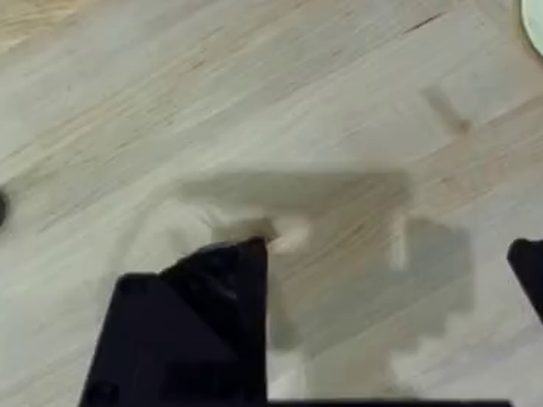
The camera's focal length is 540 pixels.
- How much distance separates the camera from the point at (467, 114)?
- 41.2 centimeters.
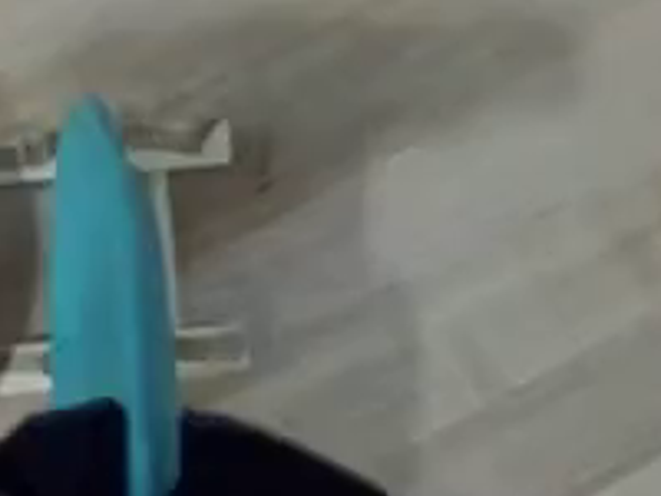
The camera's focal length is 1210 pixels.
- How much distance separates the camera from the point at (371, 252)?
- 42.1 centimeters.
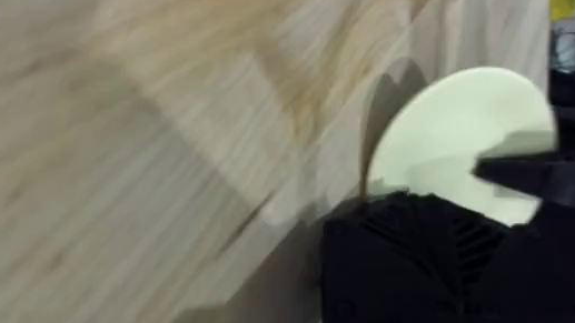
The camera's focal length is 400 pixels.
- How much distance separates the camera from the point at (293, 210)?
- 15.1 centimeters.
